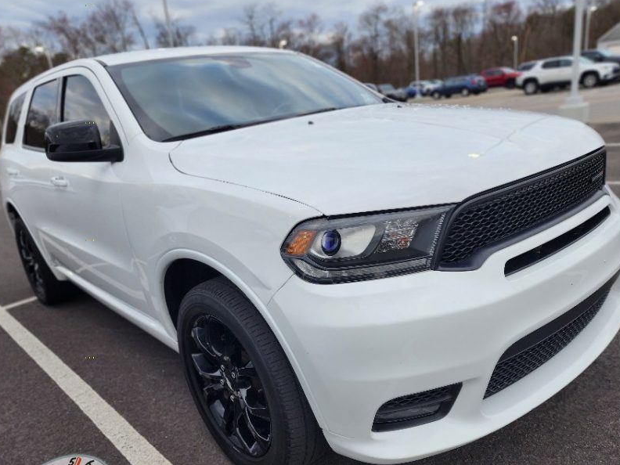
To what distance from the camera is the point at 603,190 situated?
8.10 ft

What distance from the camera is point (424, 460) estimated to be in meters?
2.20

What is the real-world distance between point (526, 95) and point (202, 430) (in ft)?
97.1

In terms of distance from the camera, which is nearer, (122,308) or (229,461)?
(229,461)

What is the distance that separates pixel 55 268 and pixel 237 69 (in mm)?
2122

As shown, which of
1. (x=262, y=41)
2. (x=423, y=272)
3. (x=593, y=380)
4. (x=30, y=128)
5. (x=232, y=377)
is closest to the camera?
(x=423, y=272)

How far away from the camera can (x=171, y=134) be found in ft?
8.34

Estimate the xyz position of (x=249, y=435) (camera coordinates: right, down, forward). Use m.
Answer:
(-0.25, 0.85, 2.17)

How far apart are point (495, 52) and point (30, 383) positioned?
84.4 meters

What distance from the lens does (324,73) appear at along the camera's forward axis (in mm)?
3637

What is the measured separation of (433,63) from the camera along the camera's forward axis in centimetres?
7805

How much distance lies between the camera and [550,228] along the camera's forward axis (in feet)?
6.38

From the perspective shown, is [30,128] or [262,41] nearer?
[30,128]

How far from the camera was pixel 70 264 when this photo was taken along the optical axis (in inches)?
143

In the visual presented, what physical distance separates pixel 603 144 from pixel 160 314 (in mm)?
2182

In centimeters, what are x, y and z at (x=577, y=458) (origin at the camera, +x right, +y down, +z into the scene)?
(106, 90, 209)

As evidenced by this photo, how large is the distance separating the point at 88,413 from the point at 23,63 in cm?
5669

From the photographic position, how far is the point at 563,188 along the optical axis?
2.06m

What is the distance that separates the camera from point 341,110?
298 centimetres

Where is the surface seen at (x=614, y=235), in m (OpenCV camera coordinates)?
(1.26, 0.01, 2.21)

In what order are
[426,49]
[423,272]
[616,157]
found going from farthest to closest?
[426,49], [616,157], [423,272]

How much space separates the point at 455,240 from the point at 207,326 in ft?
3.54
